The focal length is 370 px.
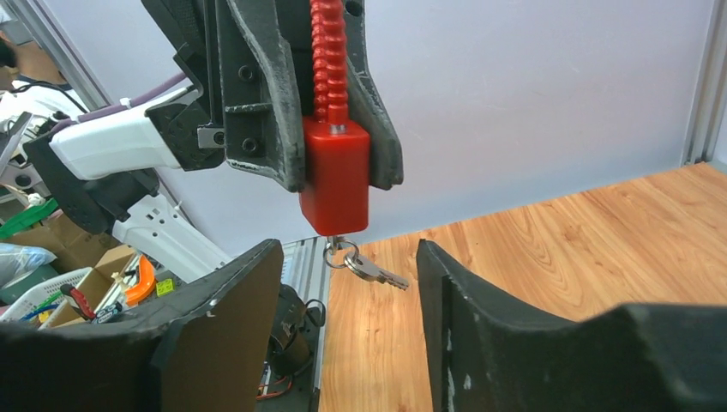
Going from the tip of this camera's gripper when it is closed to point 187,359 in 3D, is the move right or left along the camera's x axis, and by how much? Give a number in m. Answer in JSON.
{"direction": "left", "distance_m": 0.028}

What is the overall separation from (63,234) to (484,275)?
3.01 metres

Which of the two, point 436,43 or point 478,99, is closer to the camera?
point 436,43

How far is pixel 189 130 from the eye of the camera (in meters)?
0.28

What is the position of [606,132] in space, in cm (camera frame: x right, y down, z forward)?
(46.0, -13.3, 67.9)

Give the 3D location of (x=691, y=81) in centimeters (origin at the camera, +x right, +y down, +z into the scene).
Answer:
(57.2, -21.2, 62.9)

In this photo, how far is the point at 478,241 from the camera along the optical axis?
2.185 ft

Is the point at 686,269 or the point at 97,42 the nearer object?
the point at 686,269

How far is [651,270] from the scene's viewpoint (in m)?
0.52

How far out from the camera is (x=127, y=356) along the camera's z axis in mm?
54

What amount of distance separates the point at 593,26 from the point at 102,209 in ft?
2.45

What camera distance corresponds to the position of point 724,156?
646 mm

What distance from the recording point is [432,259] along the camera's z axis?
0.12 metres

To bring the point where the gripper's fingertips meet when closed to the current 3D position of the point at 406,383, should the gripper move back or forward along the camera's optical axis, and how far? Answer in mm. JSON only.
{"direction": "forward", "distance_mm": 342}

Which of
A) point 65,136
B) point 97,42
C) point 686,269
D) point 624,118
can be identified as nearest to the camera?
point 65,136

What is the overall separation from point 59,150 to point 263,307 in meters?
0.38

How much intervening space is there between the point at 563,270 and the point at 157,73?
74.3cm

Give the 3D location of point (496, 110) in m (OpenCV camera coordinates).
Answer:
(0.247, -0.168, 0.661)

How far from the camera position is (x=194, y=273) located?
45.1cm

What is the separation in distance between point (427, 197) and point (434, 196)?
0.046ft

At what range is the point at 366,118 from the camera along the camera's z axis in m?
0.11

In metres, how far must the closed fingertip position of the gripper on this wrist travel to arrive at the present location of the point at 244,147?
0.06

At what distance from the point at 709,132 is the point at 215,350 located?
2.928ft

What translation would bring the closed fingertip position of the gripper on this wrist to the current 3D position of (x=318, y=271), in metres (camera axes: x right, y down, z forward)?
(-0.076, 0.116, 0.583)

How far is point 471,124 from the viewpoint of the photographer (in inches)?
26.61

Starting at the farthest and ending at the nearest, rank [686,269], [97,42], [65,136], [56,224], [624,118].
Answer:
[56,224] → [624,118] → [97,42] → [686,269] → [65,136]
